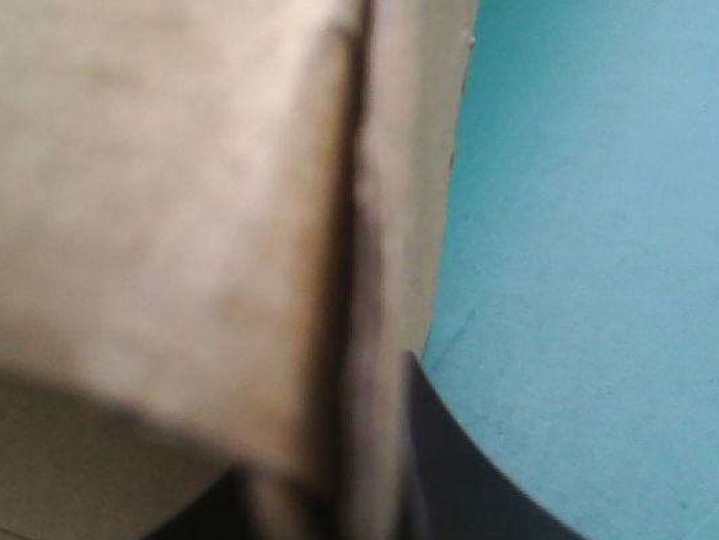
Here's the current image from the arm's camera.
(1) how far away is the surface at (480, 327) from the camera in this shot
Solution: 22.6 centimetres
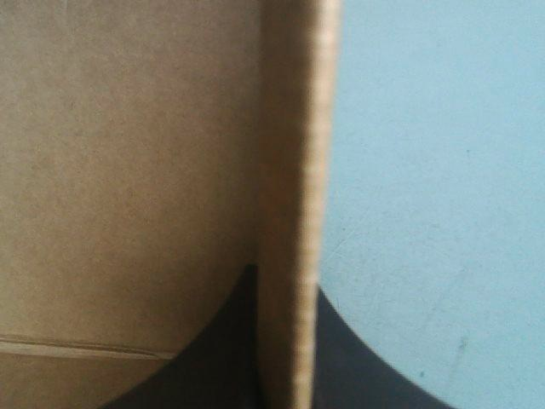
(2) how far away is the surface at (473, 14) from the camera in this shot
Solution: 35.4 centimetres
